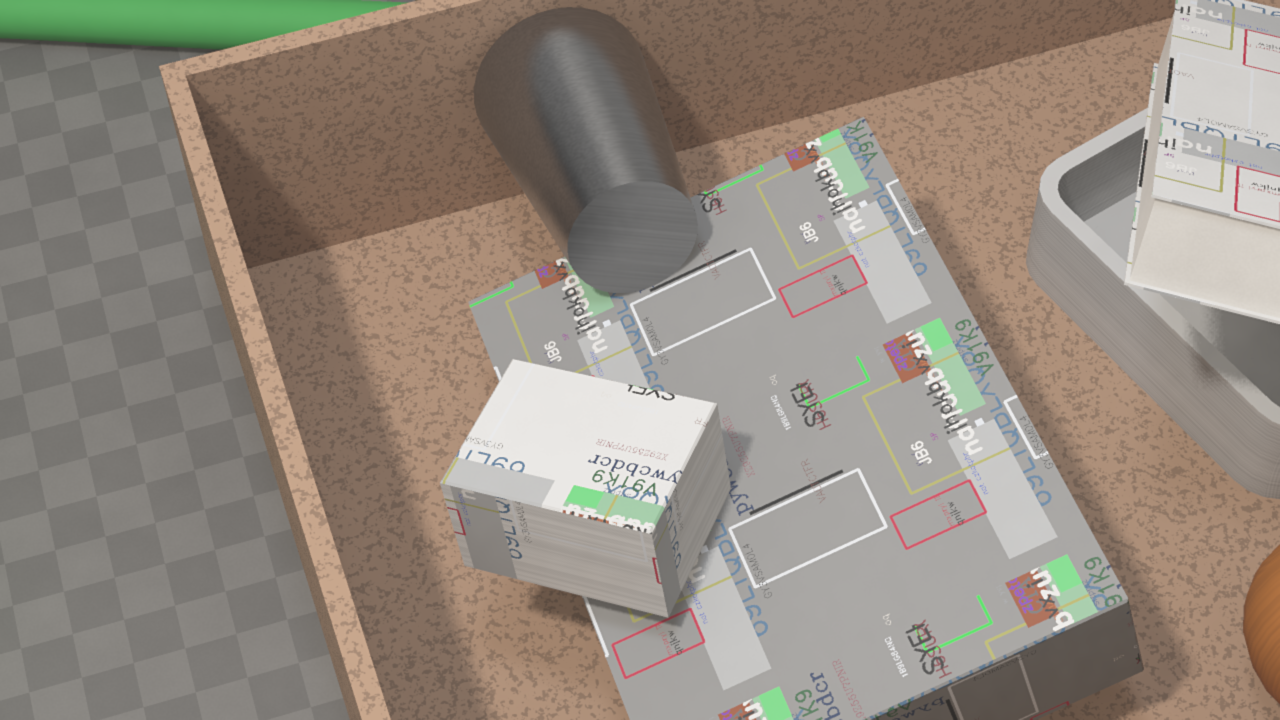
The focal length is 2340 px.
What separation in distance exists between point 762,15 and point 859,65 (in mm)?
64

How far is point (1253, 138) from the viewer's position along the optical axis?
788 mm

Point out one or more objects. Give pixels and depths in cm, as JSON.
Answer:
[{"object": "box", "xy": [588, 486], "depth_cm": 75.7}]

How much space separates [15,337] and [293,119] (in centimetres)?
15.2

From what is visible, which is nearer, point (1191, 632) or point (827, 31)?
point (1191, 632)

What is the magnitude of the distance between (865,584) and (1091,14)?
354mm

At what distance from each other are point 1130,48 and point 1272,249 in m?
0.302

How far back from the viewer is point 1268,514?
2.903 feet

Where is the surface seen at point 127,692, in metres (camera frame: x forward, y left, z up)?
(0.850, 0.186, -0.121)

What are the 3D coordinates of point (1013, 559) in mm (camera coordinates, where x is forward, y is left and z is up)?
(766, -122, -65)

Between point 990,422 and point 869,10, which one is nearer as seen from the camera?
point 990,422

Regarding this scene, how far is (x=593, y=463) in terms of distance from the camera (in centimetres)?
76.4

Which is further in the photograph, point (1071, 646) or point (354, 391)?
point (354, 391)

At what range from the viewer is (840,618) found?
0.772 metres

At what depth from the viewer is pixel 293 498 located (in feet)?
2.478

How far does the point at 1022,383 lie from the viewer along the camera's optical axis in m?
0.923

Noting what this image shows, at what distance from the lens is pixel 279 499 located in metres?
0.899

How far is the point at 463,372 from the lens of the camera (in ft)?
3.050
